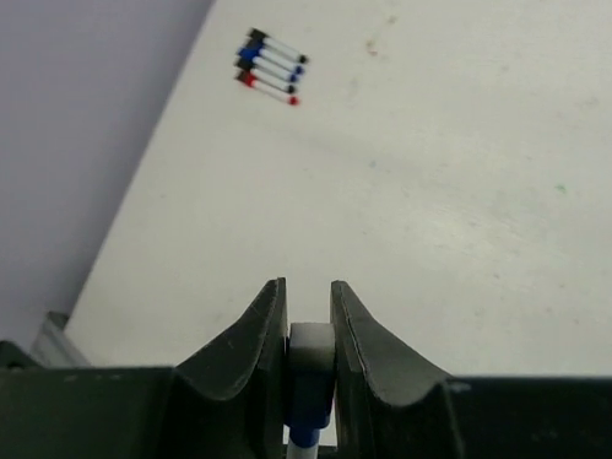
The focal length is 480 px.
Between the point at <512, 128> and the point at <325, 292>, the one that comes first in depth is the point at <512, 128>.
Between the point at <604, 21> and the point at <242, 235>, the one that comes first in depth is the point at <604, 21>.
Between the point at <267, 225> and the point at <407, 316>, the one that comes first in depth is the point at <407, 316>.
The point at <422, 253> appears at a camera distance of 387 millimeters.
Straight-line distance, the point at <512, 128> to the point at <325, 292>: 206 millimeters.
